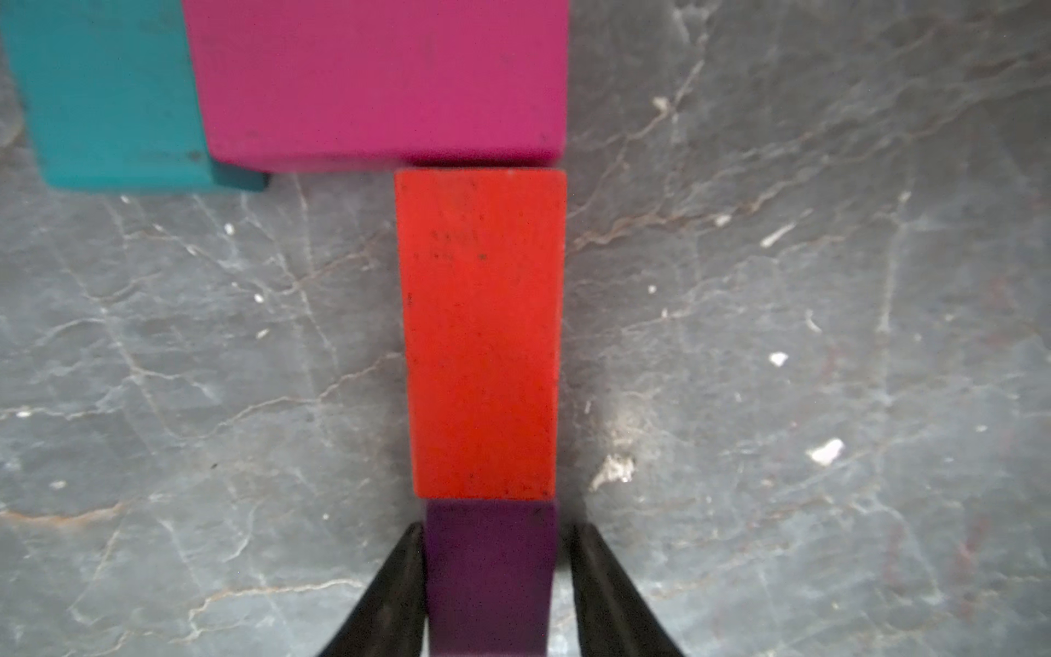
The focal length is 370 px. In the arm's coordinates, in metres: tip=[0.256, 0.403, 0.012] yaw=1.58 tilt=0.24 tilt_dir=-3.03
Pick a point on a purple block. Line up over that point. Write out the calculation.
Purple block: at (489, 575)
Going straight down, the gripper lands at: (512, 539)
Offset right in the picture ≈ -0.004 m
Offset up in the picture ≈ 0.004 m
Picture right, in the arm's axes = (cos(yaw), sin(yaw)) = (cos(1.58), sin(1.58)) = (-0.009, 1.000)
Picture up, in the arm's axes = (-sin(yaw), cos(yaw)) = (-1.000, -0.009)
Move = offset right × picture right + offset up × picture up = -0.004 × (-0.009, 1.000) + 0.004 × (-1.000, -0.009) = (-0.004, -0.004) m
Goal = tip + move = (0.256, 0.403) + (-0.004, -0.004) = (0.252, 0.399) m
Length of the move = √((-0.004)² + (-0.004)²) = 0.006 m
Lined up already (within 0.02 m)? 0.006 < 0.02, so yes
